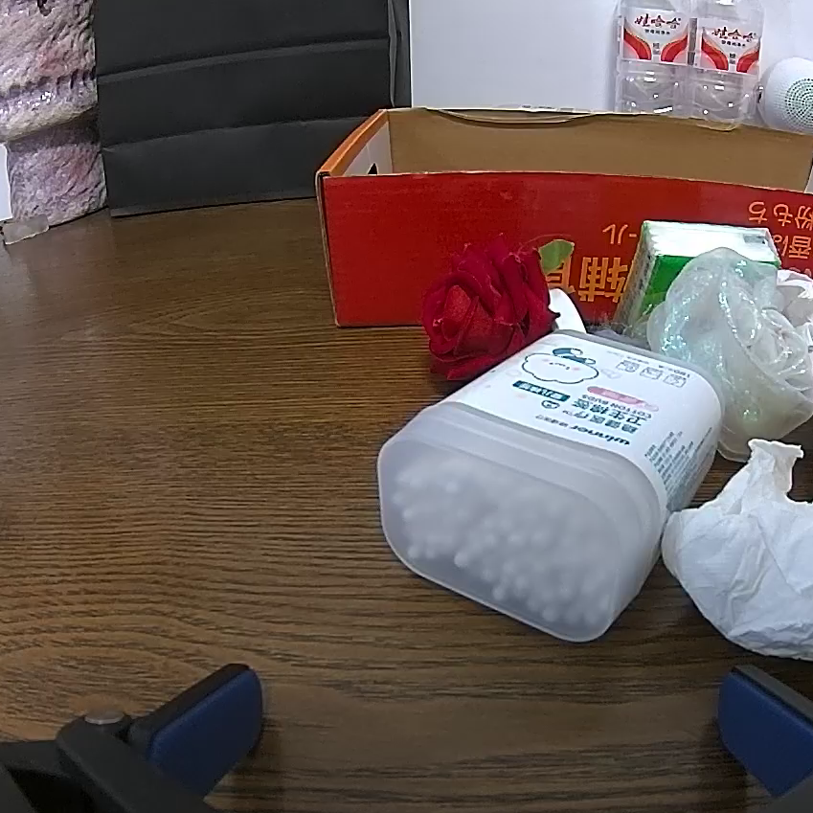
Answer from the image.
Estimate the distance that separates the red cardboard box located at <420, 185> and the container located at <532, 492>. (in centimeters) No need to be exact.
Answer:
around 17 cm
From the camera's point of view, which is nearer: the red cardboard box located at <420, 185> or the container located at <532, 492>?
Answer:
the container
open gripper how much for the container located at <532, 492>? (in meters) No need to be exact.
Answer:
around 0.06 m
